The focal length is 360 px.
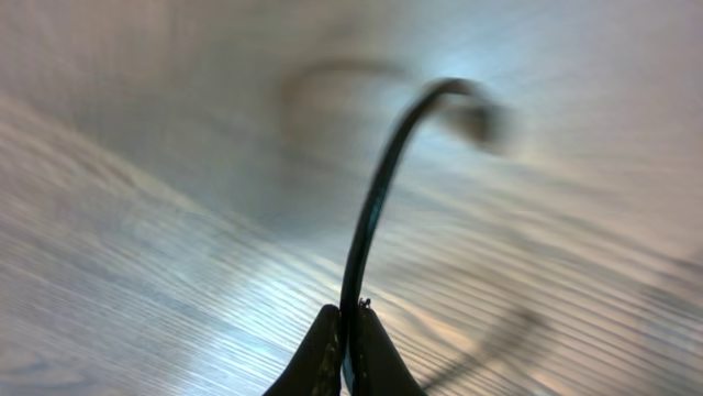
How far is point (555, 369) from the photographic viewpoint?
252 mm

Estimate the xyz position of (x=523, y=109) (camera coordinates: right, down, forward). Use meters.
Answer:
(0.091, -0.048, 0.190)

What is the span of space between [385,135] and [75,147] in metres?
0.167

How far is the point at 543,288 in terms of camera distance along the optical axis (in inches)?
9.01

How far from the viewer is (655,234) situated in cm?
21.7

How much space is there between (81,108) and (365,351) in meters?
0.200

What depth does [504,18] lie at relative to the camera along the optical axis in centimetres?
17.5

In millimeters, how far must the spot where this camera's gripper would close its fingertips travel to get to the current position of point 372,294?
135

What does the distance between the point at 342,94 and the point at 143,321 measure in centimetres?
19.2

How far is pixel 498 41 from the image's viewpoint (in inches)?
7.02

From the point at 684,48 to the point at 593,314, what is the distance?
16.4 centimetres

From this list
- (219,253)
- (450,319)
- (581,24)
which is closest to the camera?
(581,24)

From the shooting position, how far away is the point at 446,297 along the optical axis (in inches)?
9.01

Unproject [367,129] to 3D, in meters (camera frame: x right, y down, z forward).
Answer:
(0.008, -0.037, 0.192)

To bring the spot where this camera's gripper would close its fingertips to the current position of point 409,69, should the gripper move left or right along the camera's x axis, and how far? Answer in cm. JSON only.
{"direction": "right", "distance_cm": 3.0}

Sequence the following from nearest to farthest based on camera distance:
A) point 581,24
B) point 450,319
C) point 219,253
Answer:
point 581,24 < point 219,253 < point 450,319

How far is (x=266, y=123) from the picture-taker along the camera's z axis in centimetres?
18.9

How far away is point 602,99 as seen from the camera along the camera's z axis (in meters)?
0.189

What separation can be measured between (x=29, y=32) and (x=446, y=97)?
0.684 feet

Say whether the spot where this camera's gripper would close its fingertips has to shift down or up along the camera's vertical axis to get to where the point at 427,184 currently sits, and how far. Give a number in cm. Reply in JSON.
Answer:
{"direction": "up", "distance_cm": 4.2}

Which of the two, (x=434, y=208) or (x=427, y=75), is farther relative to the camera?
(x=434, y=208)

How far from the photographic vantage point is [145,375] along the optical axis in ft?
0.804

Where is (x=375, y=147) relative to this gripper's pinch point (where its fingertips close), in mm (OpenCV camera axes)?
(13, -61, 100)

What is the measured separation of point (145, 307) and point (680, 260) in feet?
1.120

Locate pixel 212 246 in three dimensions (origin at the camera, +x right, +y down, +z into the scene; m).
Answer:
(-0.084, 0.029, 0.213)

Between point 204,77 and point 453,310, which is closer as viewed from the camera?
point 204,77
